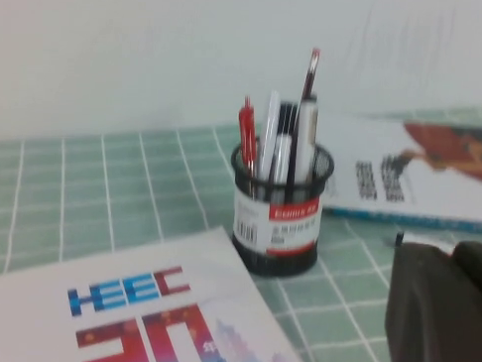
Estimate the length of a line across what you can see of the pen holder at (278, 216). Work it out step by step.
Actual size ≈ 8.0 cm
Edges: (235, 210), (320, 210)
Size in pixels = 320 - 235 = 85 px
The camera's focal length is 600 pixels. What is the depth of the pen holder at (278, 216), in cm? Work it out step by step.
Depth = focal length · actual size / size in pixels = 600 · 8.0 / 85 = 56.5 cm
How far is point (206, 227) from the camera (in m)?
0.649
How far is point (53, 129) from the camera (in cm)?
79.9
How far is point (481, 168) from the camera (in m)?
0.734
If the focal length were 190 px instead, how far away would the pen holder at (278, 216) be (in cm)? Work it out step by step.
Depth = focal length · actual size / size in pixels = 190 · 8.0 / 85 = 17.9 cm
